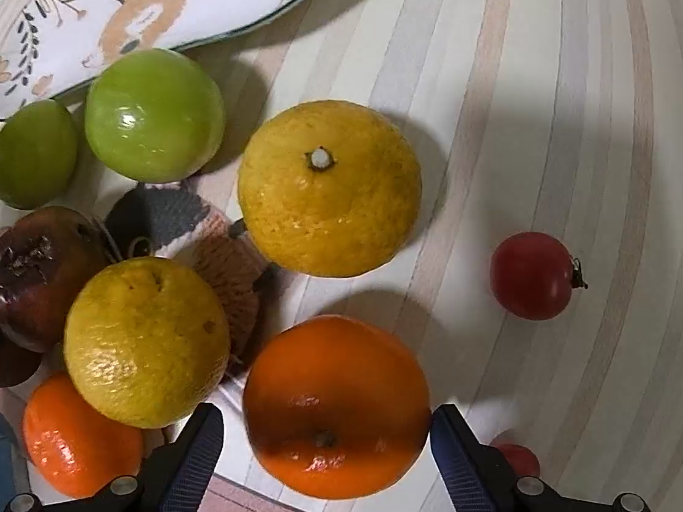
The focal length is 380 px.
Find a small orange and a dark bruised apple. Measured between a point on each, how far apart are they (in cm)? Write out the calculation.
Small orange: pixel (336, 397), depth ≈ 9.6 cm
Dark bruised apple: pixel (33, 270), depth ≈ 11.6 cm
Gap across the image ≈ 12.3 cm
Depth gap = 11.6 − 9.6 = 2.0 cm
Distance = √(gap across the image² + depth gap²) = √(12.3² + 2.0²) = 12.5 cm
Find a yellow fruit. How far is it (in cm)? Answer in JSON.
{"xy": [329, 177], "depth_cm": 9.1}
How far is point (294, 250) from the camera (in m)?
0.106
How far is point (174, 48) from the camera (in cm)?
12.5
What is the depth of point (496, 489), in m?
0.072
